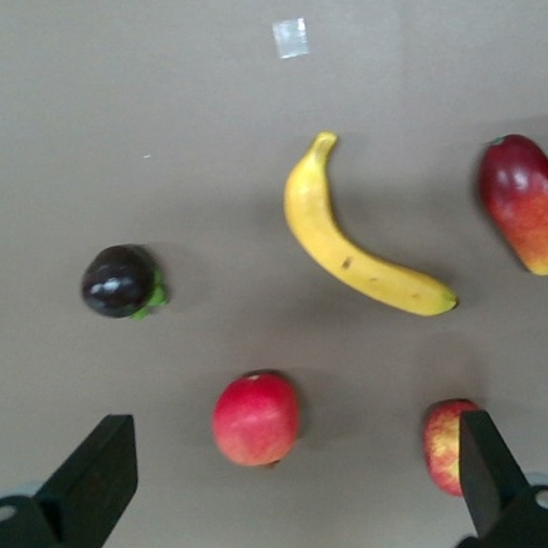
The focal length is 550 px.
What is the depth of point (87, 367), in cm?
53.1
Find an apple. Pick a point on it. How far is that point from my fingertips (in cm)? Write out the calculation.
Where the fingertips would meet: at (301, 424), depth ≈ 16.4 cm
Apple: at (257, 409), depth ≈ 46.8 cm
Ahead = object depth - fingertip depth = 46.8 - 16.4 = 30.4 cm
Right of the fingertips ≈ -5.7 cm
Down from the fingertips ≈ 10.3 cm
Distance = √(ahead² + right² + down²) = √(30.4² + (-5.7)² + 10.3²) = 32.6 cm
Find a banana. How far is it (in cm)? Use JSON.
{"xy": [390, 282], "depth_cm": 46.0}
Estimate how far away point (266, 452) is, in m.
0.467
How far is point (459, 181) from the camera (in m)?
0.477
